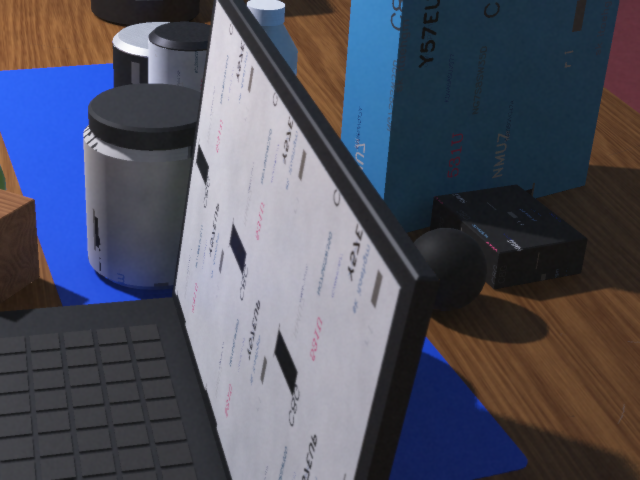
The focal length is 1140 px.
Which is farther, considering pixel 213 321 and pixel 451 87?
pixel 451 87

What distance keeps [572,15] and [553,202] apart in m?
0.148

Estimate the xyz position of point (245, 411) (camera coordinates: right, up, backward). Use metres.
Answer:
(-0.035, -0.080, -0.530)

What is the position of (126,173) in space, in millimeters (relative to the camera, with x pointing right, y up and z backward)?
(-118, 40, -694)

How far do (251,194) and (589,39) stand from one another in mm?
414

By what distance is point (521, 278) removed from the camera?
772mm

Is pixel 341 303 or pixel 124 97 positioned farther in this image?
pixel 124 97

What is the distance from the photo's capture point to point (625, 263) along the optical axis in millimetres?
811

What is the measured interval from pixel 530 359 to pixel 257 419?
0.242 metres

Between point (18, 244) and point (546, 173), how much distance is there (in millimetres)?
409

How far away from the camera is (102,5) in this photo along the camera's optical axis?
1212 mm

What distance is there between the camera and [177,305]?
69.3cm

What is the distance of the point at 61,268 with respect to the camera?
75.6 cm

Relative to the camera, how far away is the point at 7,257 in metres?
0.708

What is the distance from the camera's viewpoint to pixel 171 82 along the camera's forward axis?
0.775m

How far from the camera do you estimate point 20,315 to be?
68.0 centimetres

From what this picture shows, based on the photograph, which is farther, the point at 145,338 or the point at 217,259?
the point at 145,338
